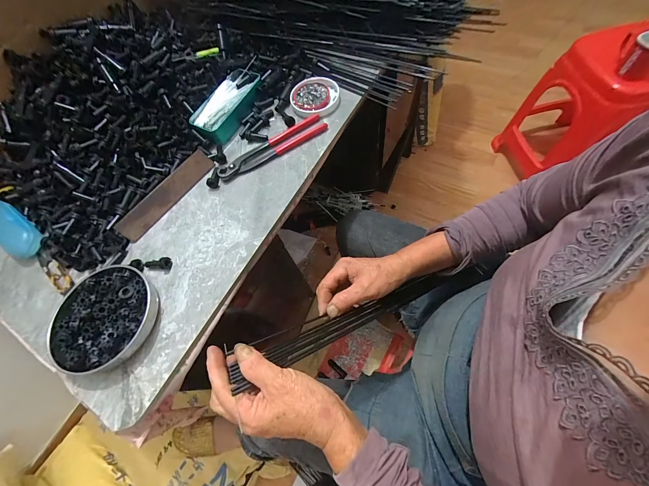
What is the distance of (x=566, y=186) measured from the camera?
287mm

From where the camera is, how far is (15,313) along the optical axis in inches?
17.16

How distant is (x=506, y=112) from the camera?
5.538ft

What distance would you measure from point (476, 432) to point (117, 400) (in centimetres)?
40.8

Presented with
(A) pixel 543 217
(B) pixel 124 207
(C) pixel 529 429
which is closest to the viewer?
(C) pixel 529 429

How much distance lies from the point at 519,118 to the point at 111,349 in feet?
5.438

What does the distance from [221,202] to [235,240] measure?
0.079 metres

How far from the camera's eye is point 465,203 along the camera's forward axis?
133.7 cm

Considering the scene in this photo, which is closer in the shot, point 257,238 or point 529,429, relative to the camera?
point 529,429

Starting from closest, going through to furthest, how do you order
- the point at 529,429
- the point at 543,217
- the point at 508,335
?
the point at 529,429 → the point at 508,335 → the point at 543,217

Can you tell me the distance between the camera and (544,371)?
21.1 centimetres

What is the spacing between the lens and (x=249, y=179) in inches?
18.72

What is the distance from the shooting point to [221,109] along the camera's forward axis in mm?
517

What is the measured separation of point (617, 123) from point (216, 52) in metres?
1.262

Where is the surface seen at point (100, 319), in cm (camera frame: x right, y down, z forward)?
(-30.3, 10.4, 38.2)

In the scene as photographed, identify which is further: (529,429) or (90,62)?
(90,62)

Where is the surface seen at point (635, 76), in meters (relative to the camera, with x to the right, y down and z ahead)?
(0.966, -0.518, 0.878)

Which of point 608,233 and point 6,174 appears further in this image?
point 6,174

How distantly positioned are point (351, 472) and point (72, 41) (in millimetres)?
834

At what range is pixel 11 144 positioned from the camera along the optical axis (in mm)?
528

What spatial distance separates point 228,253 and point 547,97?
67.51 inches

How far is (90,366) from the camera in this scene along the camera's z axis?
0.351 meters

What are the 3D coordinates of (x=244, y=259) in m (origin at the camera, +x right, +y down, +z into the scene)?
(-0.117, 0.025, 0.412)
